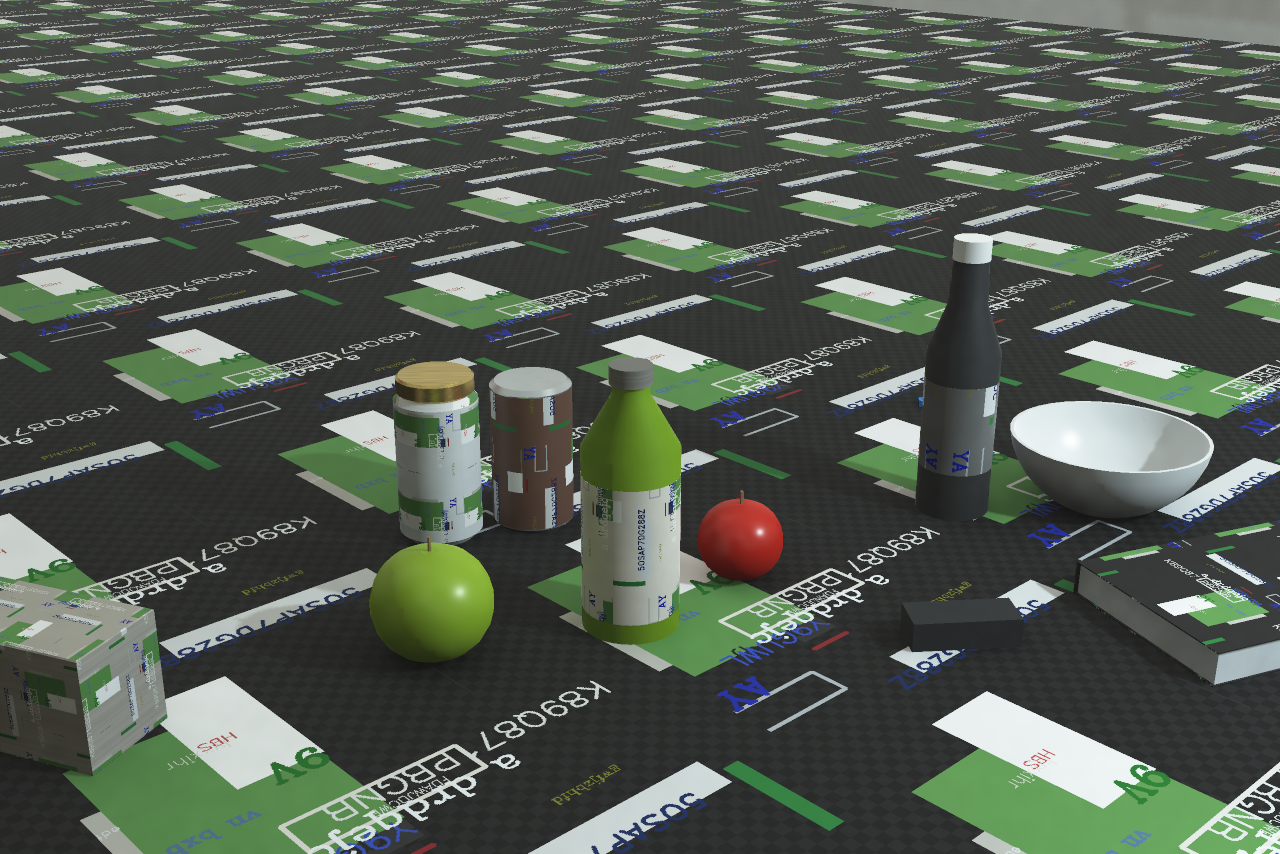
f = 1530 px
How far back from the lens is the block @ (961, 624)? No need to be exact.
around 105 centimetres

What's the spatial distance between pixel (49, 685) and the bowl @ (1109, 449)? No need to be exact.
around 89 centimetres

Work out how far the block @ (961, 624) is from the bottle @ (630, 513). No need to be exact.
around 24 centimetres

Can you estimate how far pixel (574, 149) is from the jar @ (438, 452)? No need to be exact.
around 164 centimetres

